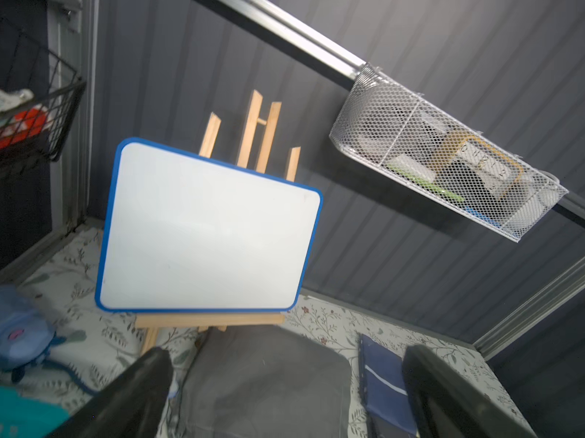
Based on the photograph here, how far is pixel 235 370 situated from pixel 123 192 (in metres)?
0.278

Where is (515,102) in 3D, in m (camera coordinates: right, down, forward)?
(0.407, -0.201, 0.463)

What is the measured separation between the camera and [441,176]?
42.0cm

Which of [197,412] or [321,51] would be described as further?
[321,51]

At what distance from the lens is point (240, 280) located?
38.2 cm

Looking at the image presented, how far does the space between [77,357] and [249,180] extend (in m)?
0.327

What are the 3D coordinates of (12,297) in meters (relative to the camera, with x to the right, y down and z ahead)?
(-0.350, 0.092, 0.294)

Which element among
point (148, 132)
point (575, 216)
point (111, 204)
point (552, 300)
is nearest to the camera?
point (111, 204)

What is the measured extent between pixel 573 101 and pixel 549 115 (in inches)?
1.59

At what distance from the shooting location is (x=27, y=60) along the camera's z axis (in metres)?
0.330

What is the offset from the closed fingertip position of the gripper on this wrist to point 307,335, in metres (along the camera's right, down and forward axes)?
(0.034, 0.180, 0.426)

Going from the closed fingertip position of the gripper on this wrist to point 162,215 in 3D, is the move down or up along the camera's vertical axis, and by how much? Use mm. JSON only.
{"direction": "up", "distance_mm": 54}

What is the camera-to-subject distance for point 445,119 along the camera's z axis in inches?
15.72

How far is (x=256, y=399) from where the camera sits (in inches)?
13.63

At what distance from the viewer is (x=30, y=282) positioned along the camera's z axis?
367mm

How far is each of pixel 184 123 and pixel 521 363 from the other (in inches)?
41.80

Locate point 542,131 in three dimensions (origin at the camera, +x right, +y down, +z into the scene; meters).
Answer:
(0.485, -0.160, 0.493)

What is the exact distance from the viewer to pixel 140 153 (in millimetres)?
287

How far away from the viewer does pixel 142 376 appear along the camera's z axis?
77 millimetres

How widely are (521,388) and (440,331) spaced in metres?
0.225

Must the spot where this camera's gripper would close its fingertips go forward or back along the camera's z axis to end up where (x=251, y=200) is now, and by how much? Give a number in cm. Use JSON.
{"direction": "forward", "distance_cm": 26.7}

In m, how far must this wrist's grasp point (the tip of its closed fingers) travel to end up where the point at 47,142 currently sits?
0.252

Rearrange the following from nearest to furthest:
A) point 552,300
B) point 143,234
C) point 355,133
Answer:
point 143,234 → point 355,133 → point 552,300

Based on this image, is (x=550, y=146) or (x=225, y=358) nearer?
(x=225, y=358)

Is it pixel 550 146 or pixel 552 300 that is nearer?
pixel 550 146

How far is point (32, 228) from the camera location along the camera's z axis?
44.2 centimetres

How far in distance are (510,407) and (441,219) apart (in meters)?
0.474
